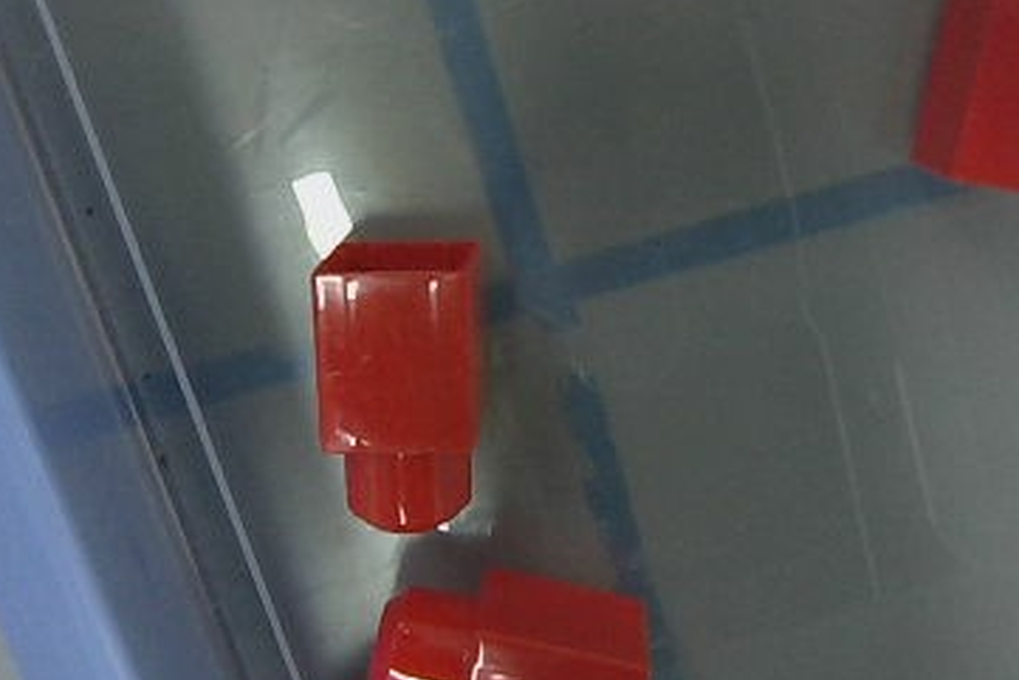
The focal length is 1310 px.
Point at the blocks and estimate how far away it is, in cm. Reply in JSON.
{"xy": [399, 365], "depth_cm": 25.2}
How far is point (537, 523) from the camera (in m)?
0.299
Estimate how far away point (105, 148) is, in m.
0.279
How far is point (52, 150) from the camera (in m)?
0.279
